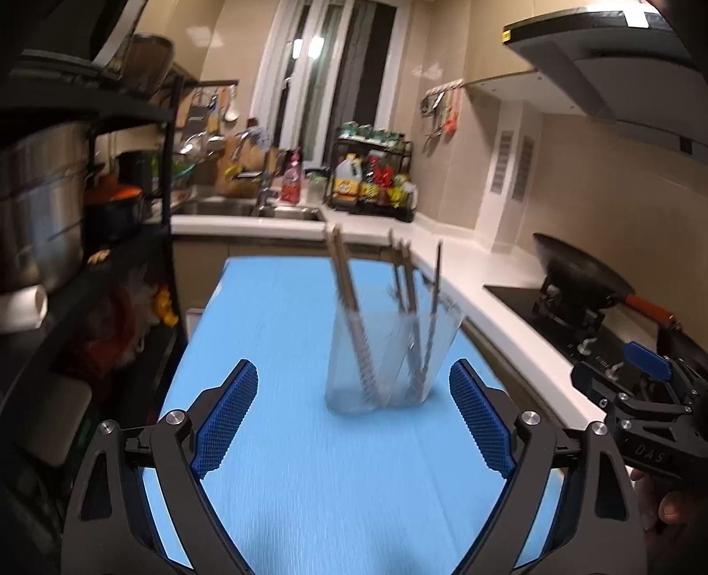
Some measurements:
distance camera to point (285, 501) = 0.198 m.
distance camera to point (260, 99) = 1.152 m.
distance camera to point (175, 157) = 0.888 m.
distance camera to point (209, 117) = 1.037 m.
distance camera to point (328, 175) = 1.327 m.
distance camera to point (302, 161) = 1.291 m.
